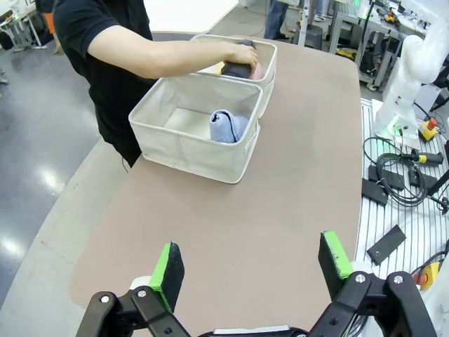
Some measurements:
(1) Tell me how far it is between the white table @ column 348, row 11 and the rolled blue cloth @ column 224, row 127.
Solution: 211.8 cm
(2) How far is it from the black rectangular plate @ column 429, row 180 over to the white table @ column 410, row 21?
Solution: 188.0 cm
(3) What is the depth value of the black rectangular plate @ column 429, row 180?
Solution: 74.3 cm
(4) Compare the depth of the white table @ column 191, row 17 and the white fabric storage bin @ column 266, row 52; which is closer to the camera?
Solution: the white fabric storage bin
